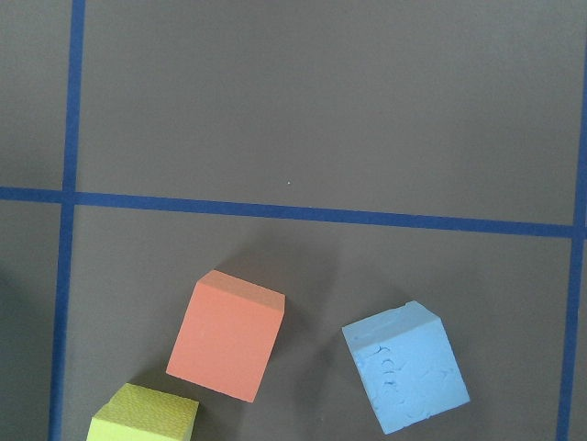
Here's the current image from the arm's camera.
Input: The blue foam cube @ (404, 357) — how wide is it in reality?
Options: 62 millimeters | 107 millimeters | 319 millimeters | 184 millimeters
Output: 62 millimeters
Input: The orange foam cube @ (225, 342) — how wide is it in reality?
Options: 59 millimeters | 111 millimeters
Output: 59 millimeters
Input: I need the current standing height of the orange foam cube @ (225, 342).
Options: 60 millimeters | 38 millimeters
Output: 60 millimeters
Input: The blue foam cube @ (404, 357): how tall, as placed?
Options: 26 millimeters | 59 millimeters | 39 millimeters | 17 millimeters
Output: 59 millimeters
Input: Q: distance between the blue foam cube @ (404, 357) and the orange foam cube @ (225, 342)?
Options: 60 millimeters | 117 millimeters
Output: 117 millimeters
